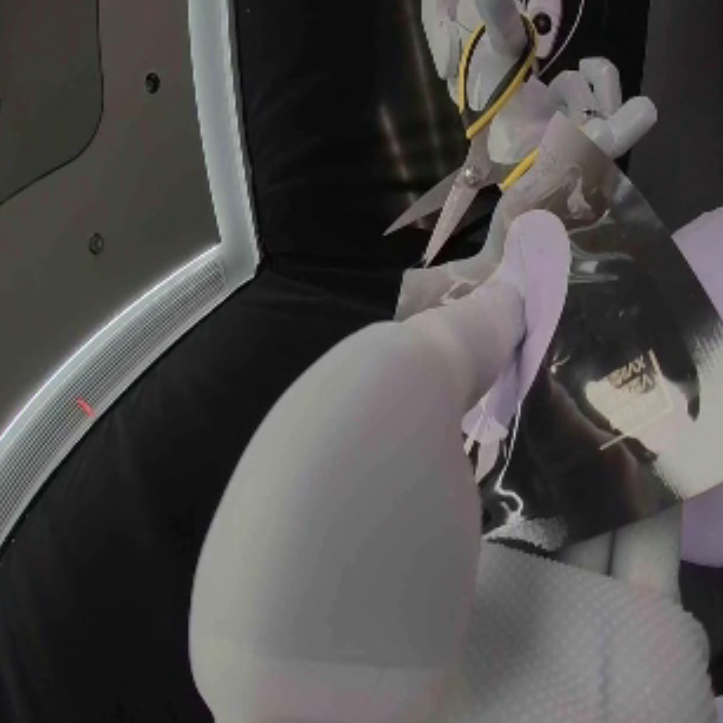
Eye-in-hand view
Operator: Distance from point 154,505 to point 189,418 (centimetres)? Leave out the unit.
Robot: 30
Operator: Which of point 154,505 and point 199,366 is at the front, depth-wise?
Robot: point 154,505
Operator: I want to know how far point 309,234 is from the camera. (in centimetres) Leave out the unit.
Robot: 161
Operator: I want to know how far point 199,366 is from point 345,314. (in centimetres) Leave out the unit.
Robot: 65
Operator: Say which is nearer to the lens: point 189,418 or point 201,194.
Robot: point 189,418
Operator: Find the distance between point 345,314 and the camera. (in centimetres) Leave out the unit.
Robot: 137
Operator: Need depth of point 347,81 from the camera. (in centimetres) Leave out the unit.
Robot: 114
